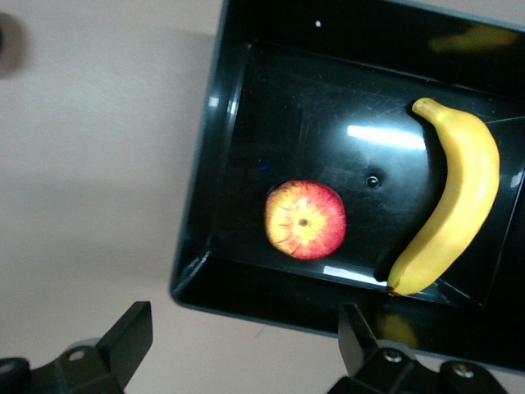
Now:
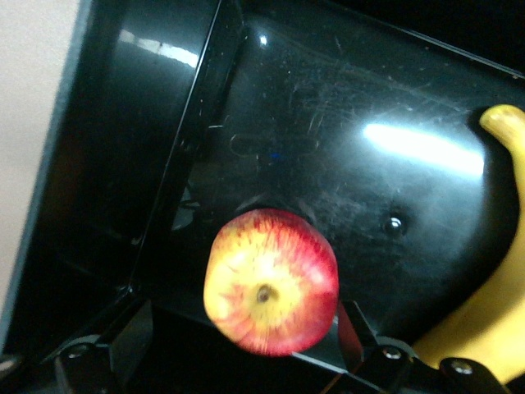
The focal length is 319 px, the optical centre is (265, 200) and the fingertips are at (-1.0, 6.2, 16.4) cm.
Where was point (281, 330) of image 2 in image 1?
[317, 241]
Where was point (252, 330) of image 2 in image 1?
[300, 244]
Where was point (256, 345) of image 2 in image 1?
[304, 253]
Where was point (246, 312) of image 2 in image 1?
[295, 233]
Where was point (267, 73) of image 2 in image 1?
[280, 99]
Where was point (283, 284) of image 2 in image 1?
[313, 214]
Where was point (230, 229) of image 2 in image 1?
[276, 191]
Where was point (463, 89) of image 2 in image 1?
[399, 91]
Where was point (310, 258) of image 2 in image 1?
[326, 196]
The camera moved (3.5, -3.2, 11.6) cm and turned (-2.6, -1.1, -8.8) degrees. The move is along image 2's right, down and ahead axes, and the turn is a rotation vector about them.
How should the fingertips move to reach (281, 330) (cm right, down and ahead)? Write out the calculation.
In image 1: (317, 241)
Lens distortion: small
With the camera's turn undone = (317, 241) rotated by (2.6, 1.1, 8.8) degrees = (317, 234)
Shift in y = 234 - 330 = -96 px
Pixels from centre = 234 - 200 = 34 px
Depth = (focal length × move down - pixels from centre × move ahead) / shift = (319 × (-3.2) - 34 × 11.6) / (-96) = (-1020.8 - 394.4) / (-96) = -1415.2 / (-96) = 14.7 cm
Right of the camera = (x - centre x) × depth / focal length = (281 - 265) × 14.7 / 319 = 0.7 cm
Down from the camera = (y - centre y) × depth / focal length = (330 - 200) × 14.7 / 319 = 6.0 cm
From the fingertips = (right, down, depth) - fingertips = (0.7, 6.0, 14.7) - (-1.0, 6.2, 16.4) = (1.7, -0.2, -1.7) cm
Between the fingers? yes
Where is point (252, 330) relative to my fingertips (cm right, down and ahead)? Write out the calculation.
In image 1: (300, 244)
Lens distortion: small
With the camera's turn undone = (300, 244) rotated by (2.6, 1.1, 8.8) degrees = (300, 235)
Shift in y = 235 - 330 = -95 px
Pixels from centre = 235 - 200 = 35 px
Depth = (focal length × move down - pixels from centre × move ahead) / shift = (319 × (-3.2) - 35 × 11.6) / (-95) = (-1020.8 - 406) / (-95) = -1426.8 / (-95) = 15.0 cm
Right of the camera = (x - centre x) × depth / focal length = (252 - 265) × 15.0 / 319 = -0.6 cm
Down from the camera = (y - centre y) × depth / focal length = (330 - 200) × 15.0 / 319 = 6.1 cm
From the fingertips = (right, down, depth) - fingertips = (-0.6, 6.1, 15.0) - (-1.0, 6.2, 16.4) = (0.4, -0.1, -1.4) cm
Between the fingers? yes
